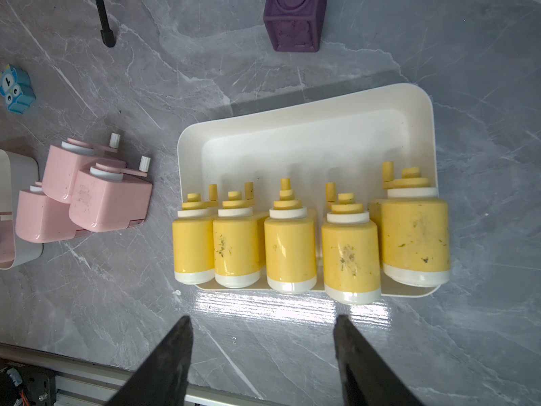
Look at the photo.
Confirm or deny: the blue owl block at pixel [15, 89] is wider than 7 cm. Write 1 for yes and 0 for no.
0
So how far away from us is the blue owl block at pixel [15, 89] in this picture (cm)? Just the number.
39.9
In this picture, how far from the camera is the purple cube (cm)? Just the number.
22.7
